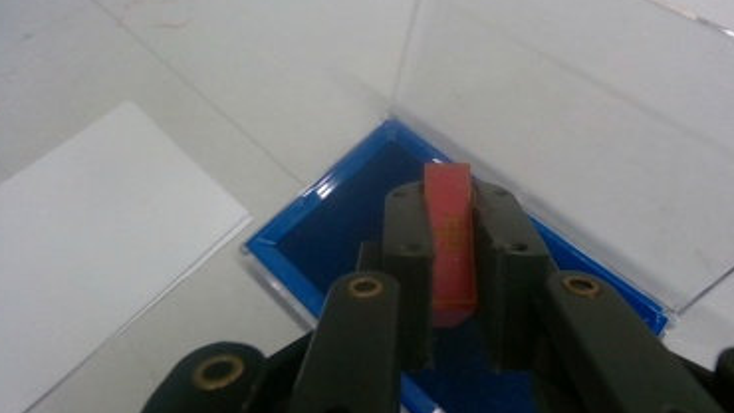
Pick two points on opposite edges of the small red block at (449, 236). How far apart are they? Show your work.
Real span ≈ 3.9 cm
Endpoints: (446, 162), (454, 325)
Span in pixels = √((454 - 446)² + (325 - 162)²) = 163 px
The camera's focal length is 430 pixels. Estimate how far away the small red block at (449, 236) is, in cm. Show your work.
Depth = focal length · real span / span in pixels = 430 · 3.9 / 163 = 10.3 cm
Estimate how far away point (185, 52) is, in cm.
24.1
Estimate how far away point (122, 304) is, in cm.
17.1
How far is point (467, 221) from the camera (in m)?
0.096
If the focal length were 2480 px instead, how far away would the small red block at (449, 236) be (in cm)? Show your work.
Depth = focal length · real span / span in pixels = 2480 · 3.9 / 163 = 59.3 cm
